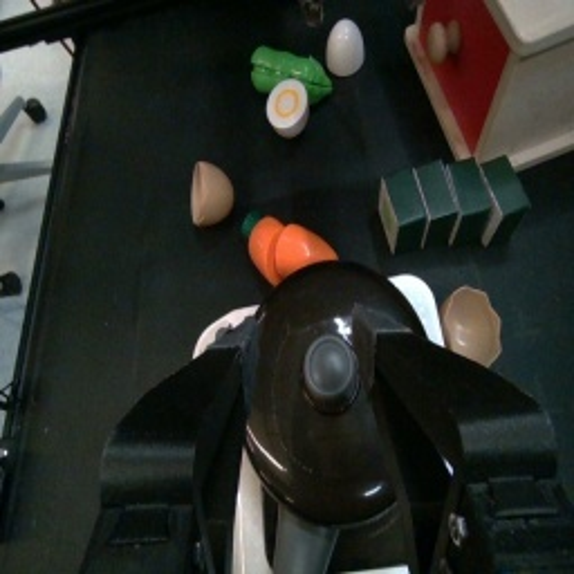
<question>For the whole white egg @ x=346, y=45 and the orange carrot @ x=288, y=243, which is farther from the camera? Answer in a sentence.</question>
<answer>Of the whole white egg @ x=346, y=45 and the orange carrot @ x=288, y=243, the more distant from the viewpoint is the whole white egg.</answer>
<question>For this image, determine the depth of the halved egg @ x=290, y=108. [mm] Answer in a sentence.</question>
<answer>From where the picture was taken, the halved egg @ x=290, y=108 is about 326 mm away.</answer>
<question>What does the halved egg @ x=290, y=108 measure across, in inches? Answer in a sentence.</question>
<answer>The real-world width of the halved egg @ x=290, y=108 is close to 1.5 in.</answer>
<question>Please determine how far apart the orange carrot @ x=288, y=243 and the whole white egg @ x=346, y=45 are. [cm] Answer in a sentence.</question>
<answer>The orange carrot @ x=288, y=243 and the whole white egg @ x=346, y=45 are 17.7 cm apart.</answer>
